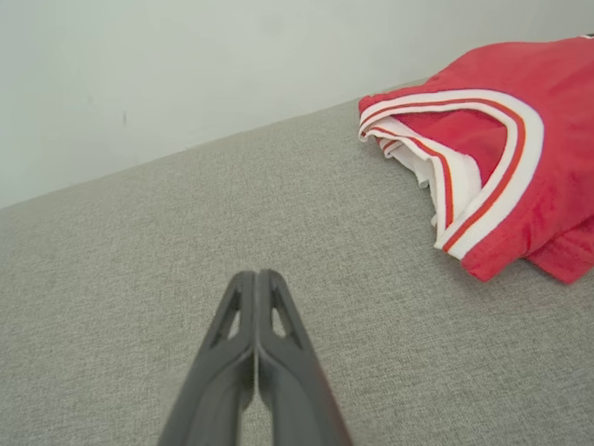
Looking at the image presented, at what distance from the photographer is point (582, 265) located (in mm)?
198

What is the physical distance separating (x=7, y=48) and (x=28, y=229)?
0.311 metres

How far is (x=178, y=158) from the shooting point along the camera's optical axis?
432mm

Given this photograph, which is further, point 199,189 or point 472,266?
point 199,189

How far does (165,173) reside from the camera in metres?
0.404

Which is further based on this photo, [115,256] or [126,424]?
[115,256]

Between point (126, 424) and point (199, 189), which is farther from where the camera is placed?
point (199, 189)

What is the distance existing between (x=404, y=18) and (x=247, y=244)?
0.468 meters

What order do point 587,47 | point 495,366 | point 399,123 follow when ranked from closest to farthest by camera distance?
point 495,366
point 587,47
point 399,123

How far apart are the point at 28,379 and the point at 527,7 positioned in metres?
0.717

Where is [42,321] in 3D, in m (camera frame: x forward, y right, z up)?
(0.251, -0.159, -0.061)

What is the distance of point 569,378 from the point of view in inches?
6.63

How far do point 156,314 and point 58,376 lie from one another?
0.061 metres

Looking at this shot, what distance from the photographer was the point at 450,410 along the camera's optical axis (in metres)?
0.167

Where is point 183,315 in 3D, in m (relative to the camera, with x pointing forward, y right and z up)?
(0.232, -0.064, -0.052)

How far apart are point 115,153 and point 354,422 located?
1.870ft

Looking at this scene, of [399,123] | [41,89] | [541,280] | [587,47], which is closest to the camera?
[541,280]

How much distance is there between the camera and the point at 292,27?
22.97 inches

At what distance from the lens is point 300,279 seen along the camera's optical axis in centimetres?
23.6

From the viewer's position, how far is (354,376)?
7.26 inches

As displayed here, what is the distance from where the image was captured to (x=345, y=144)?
0.358 m

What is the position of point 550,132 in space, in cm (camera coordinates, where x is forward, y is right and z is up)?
(21.4, 12.0, 4.2)

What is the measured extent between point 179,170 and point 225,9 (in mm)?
272
